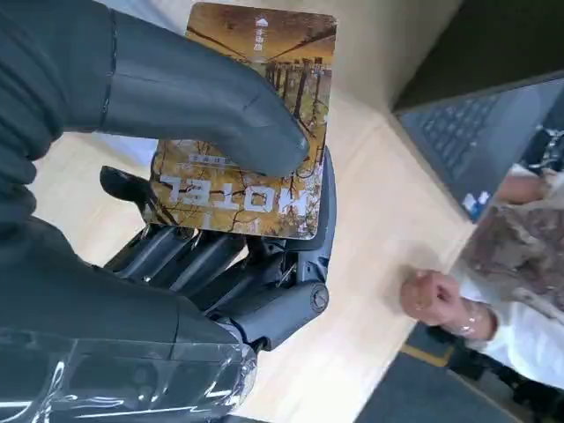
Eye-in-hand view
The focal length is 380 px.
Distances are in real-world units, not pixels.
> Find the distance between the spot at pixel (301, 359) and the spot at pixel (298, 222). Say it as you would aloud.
thirty-seven centimetres
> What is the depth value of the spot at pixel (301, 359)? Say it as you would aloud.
forty-five centimetres
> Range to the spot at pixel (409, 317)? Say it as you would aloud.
fifty-five centimetres
